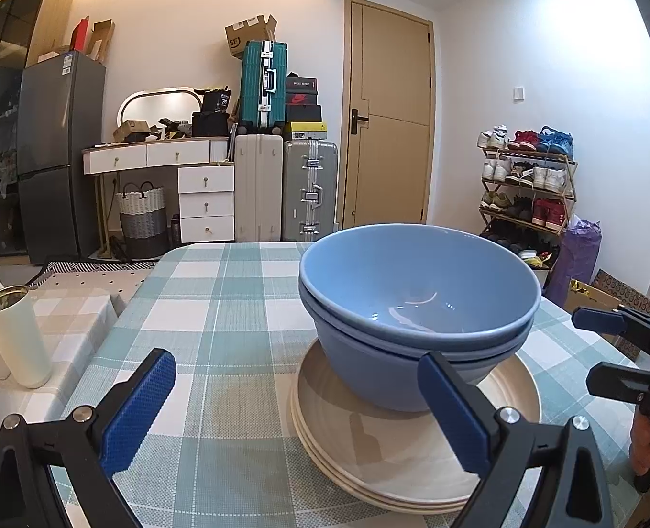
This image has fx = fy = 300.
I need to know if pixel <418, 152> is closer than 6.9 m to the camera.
Yes.
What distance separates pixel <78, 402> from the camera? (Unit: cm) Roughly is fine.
Its depth is about 18 cm.
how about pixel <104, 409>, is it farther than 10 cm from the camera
No.
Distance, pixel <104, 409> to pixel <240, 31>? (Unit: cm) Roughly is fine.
It's about 272 cm.
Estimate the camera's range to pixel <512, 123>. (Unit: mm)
I'd say 1895 mm.
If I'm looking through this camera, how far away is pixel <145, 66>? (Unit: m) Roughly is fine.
Approximately 1.80 m.
